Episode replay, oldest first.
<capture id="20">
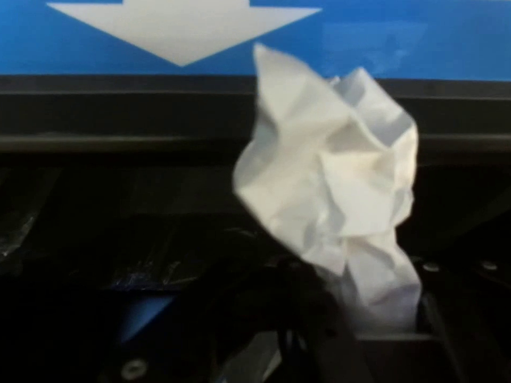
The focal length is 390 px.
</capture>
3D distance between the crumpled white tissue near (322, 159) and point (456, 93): 0.06 metres.
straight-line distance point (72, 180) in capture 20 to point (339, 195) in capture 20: 0.30 metres.
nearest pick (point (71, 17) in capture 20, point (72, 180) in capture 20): Point (71, 17) in capture 20.
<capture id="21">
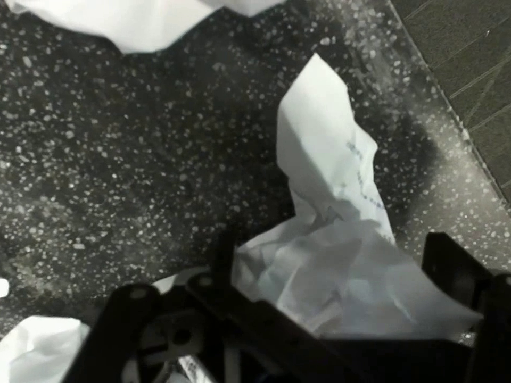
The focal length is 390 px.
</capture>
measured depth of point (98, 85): 0.16 metres.
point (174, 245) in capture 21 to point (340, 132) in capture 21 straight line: 0.09 metres.
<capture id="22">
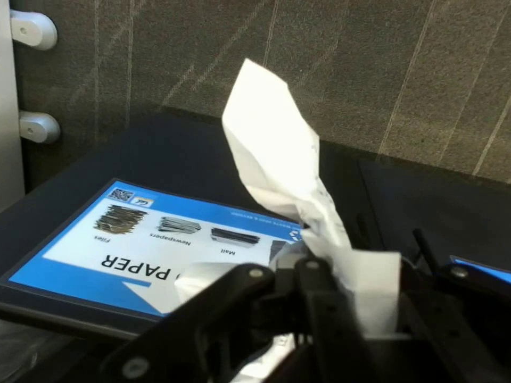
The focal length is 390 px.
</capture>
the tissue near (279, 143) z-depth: 0.15 metres.
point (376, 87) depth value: 0.86 metres.
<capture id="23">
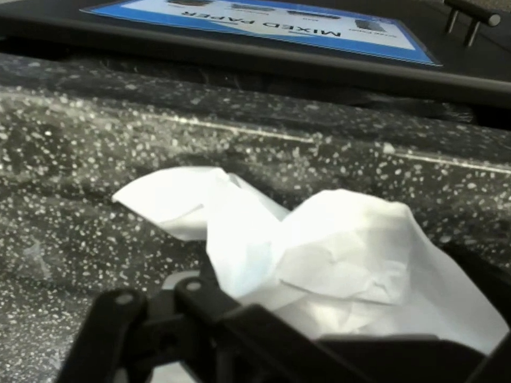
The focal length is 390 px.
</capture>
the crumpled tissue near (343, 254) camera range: 0.13 metres.
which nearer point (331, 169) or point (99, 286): Point (331, 169).
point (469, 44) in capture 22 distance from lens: 0.80 metres.
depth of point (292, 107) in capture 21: 0.15 metres.
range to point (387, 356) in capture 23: 0.09 metres.
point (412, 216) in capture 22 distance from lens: 0.64 metres.
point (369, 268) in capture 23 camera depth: 0.13 metres.
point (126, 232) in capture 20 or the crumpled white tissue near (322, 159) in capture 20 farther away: Point (126, 232) in capture 20.
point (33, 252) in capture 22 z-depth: 0.39 metres.
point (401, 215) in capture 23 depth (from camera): 0.14 metres.
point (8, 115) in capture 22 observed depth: 0.93 metres.
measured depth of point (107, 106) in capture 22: 0.96 metres.
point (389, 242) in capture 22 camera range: 0.54 metres.
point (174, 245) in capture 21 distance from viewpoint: 0.19 metres.
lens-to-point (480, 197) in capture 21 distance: 0.17 metres.
